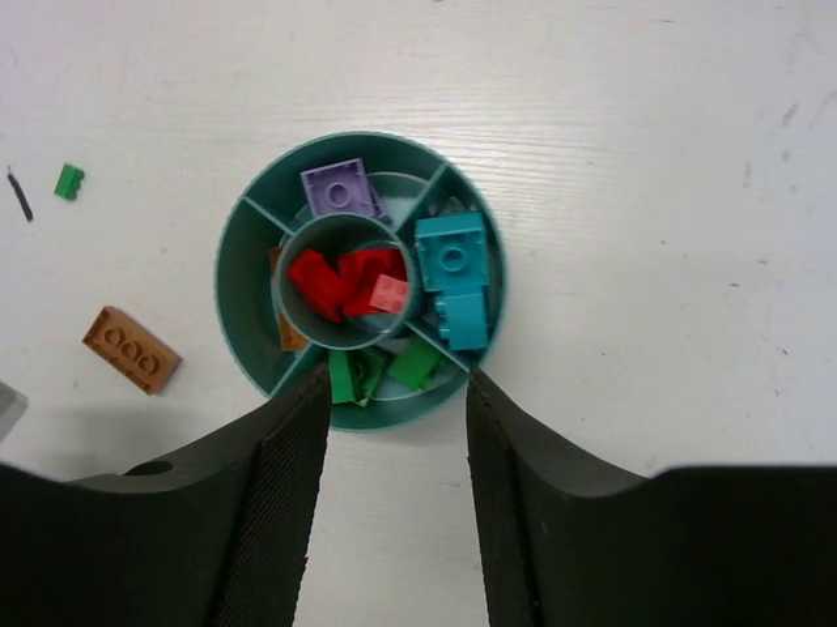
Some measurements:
Is the green lego at (71, 176) right or left of the gripper's fingertips from this viewpoint?
Options: right | left
left
To place the orange lego at (114, 336) at the red lego at (323, 290), which direction across the image would it travel, left or right?
Options: right | left
right
The orange lego at (114, 336) stays where it is. Does the teal bowl at (254, 221) need to be moved left or right to reach it?
Options: right | left
left
Is the orange lego at (114, 336) supposed to come closer to the camera or go farther from the camera to get to the red lego at (323, 290)?
Options: farther | closer
closer
For reaching the orange lego at (114, 336), does the green lego at (71, 176) go up or down in the picture?
Options: down | up
down
Does the gripper undershoot the teal bowl at (254, 221) with its fingertips when it advances 30 centimetres in its pointing direction?
Options: No | Yes
No
